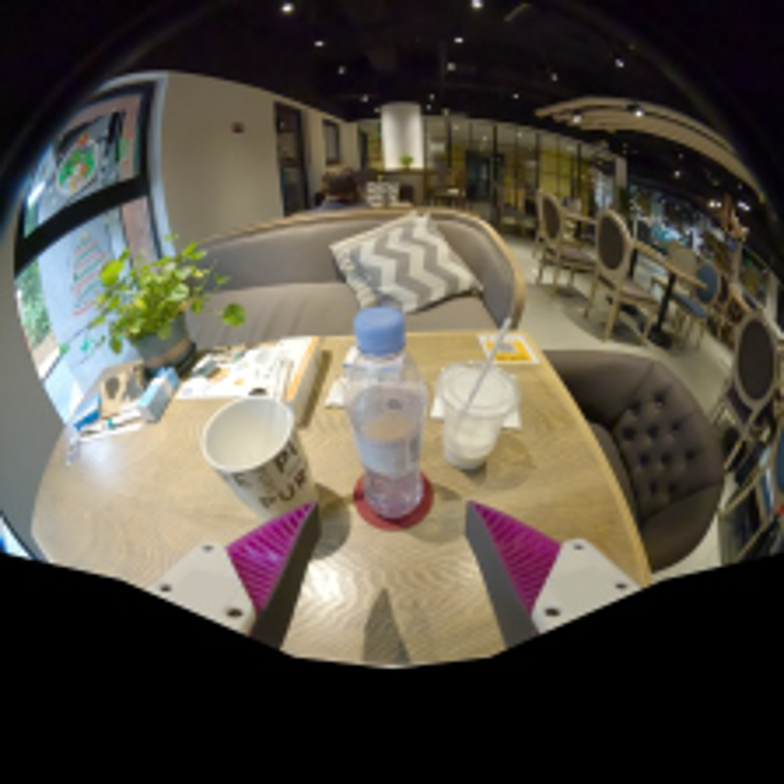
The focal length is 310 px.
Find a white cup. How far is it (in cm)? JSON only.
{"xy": [470, 439], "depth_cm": 31.1}
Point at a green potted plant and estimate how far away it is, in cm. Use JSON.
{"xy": [141, 302], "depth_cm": 38.8}
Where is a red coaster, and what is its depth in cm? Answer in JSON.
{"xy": [425, 505], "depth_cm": 32.0}
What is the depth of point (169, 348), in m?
0.49
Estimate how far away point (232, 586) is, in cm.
6.9
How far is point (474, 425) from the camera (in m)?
0.29
